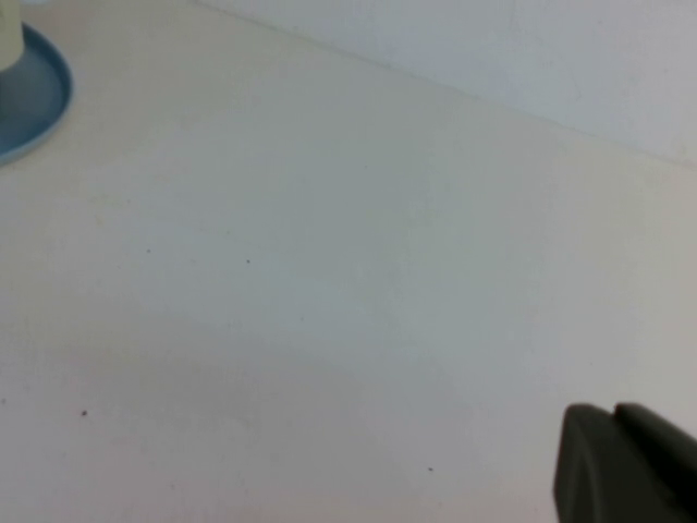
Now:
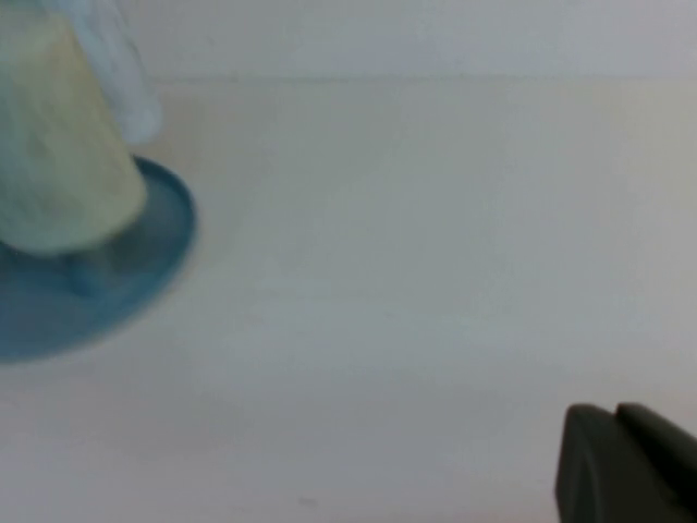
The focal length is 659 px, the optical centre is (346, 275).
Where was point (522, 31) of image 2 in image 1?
[427, 30]
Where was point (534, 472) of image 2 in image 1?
[327, 442]
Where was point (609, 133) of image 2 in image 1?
[476, 153]
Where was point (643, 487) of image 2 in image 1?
on the gripper
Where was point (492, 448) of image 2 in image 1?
[294, 411]
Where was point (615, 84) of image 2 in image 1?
[493, 112]
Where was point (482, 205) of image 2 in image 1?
[347, 180]
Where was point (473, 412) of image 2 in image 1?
[284, 372]
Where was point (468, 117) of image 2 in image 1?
[356, 93]
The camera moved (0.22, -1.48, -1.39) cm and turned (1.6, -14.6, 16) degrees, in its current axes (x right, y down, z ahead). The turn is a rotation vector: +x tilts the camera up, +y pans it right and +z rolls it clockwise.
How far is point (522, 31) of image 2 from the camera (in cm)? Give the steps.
In image 1: (427, 30)
Lens distortion: small
With the camera's turn undone = (427, 30) rotated by (-1.6, 14.6, -16) degrees = (529, 1)
Shift in y = 1 - 31 = -30 px
Pixels from centre = 1 - 275 = -274 px
Depth = (focal length * move down - pixels from centre * move ahead) / shift = (659 * (-1.48) - (-274) * (-1.39)) / (-30) = (-975.32 - 380.86) / (-30) = -1356.18 / (-30) = 45.2 cm
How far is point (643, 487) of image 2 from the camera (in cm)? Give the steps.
In image 1: it moves with the camera, so can't triangulate
Estimated depth ≈ 8.8 cm
